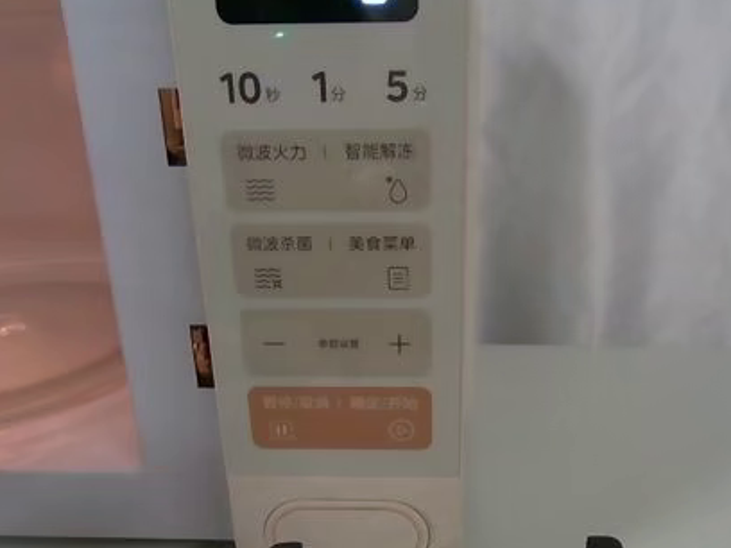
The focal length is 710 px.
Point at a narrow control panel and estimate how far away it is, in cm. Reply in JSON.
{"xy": [319, 215], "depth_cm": 20.3}
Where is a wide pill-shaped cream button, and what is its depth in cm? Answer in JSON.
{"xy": [350, 534], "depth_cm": 24.6}
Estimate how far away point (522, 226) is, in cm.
55.3
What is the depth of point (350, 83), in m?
0.189
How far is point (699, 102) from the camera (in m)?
0.508
